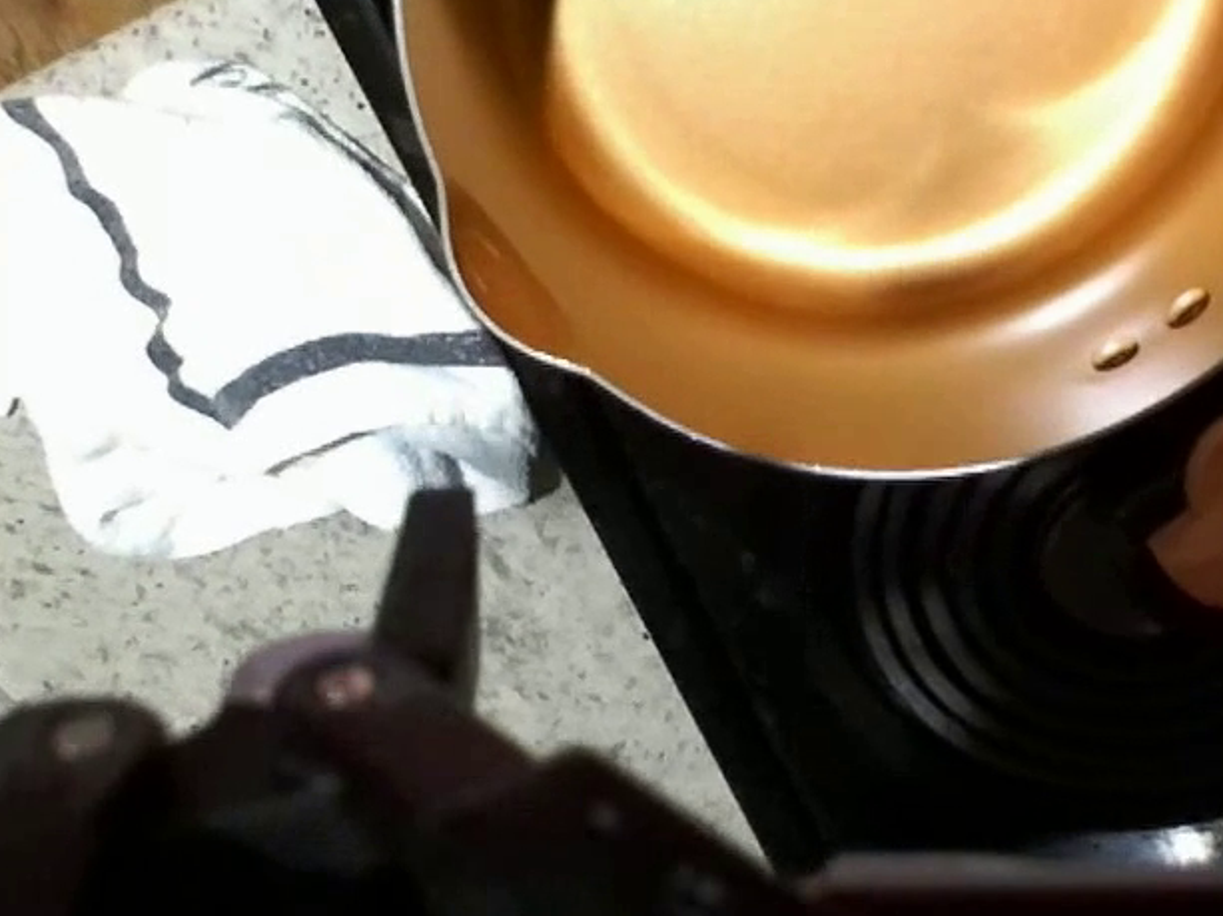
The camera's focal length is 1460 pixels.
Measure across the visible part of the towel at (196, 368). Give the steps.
Physical size ≈ 18.5 cm
Opposite edges: (132, 78), (236, 543)
Size in pixels = √((236 - 132)² + (543 - 78)²) = 476 px
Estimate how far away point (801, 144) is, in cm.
46.8
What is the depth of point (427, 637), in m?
0.125
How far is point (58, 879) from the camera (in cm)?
9.2
